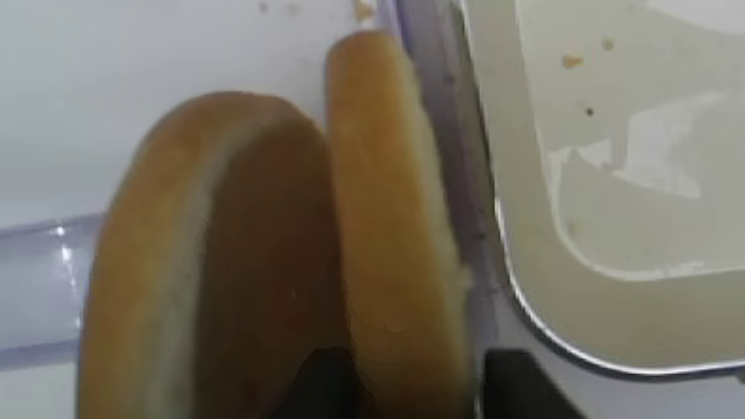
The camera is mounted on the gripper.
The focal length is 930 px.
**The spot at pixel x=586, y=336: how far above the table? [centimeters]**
2

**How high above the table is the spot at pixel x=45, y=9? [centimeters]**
0

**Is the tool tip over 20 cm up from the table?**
No

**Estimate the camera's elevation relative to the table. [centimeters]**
19

